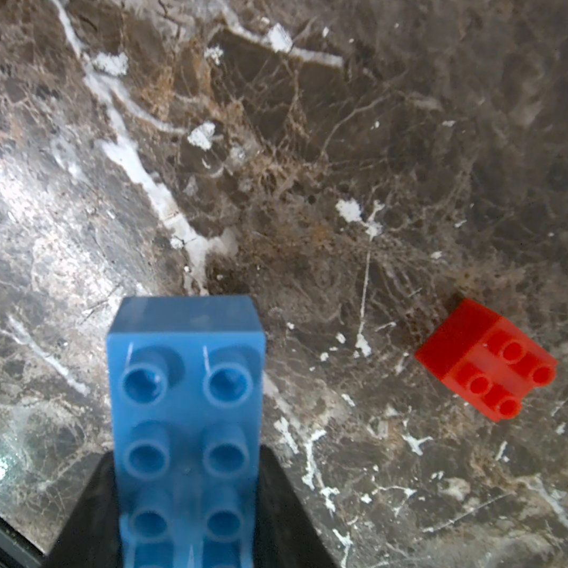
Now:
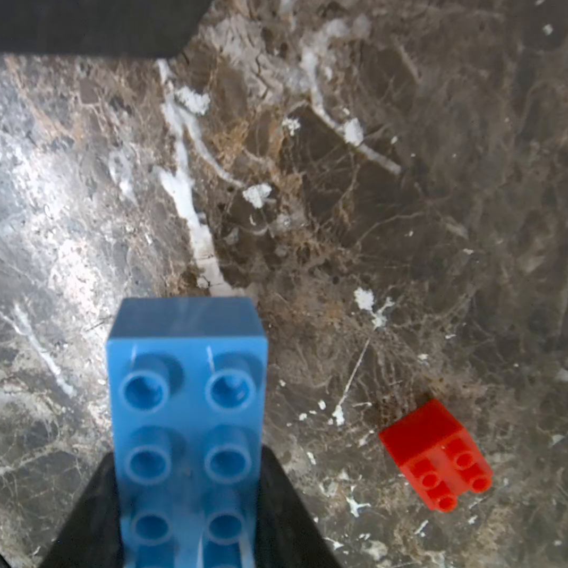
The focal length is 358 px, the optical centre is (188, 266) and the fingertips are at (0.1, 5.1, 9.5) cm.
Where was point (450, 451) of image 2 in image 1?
[493, 346]
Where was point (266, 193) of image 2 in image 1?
[211, 131]
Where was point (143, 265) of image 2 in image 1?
[114, 242]
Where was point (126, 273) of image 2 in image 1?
[100, 255]
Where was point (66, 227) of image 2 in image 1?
[32, 227]
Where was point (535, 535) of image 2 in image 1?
out of view
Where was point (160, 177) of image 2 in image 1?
[103, 149]
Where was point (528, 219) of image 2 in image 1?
[507, 65]
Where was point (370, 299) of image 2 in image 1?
[356, 208]
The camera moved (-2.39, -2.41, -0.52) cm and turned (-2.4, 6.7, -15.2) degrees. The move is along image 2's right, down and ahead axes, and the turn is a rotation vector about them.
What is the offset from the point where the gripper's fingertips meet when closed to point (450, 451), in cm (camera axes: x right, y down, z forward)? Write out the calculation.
In image 1: (493, 346)
Lens distortion: small, but non-square pixels can throw off triangulation
Depth ~ 15.3 cm
Right of the camera ~ 11.2 cm
Down from the camera ~ 7.4 cm
From the fingertips = (right, down, depth) - fingertips = (11.2, 7.4, 15.3) - (0.1, 5.1, 9.5) = (11.1, 2.3, 5.8) cm
Is that point where the fingertips would close? no
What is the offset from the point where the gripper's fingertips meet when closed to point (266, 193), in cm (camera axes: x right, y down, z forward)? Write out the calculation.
In image 1: (211, 131)
Lens distortion: small
Without the rotation = (211, 131) rotated by (2.4, -6.7, 15.2) degrees = (207, 120)
Shift in y = 120 - 193 = -73 px
Pixels from centre = 120 - 266 = -146 px
Depth = (focal length * move down - pixels from centre * move ahead) / shift = (358 * (-2.41) - (-146) * (-0.52)) / (-73) = (-862.78 - 75.92) / (-73) = -938.7 / (-73) = 12.9 cm
Right of the camera = (x - centre x) * depth / focal length = (266 - 188) * 12.9 / 358 = 2.8 cm
Down from the camera = (y - centre y) * depth / focal length = (193 - 266) * 12.9 / 358 = -2.6 cm
From the fingertips = (right, down, depth) - fingertips = (2.8, -2.6, 12.9) - (0.1, 5.1, 9.5) = (2.7, -7.7, 3.4) cm
Is that point where the fingertips would close? no
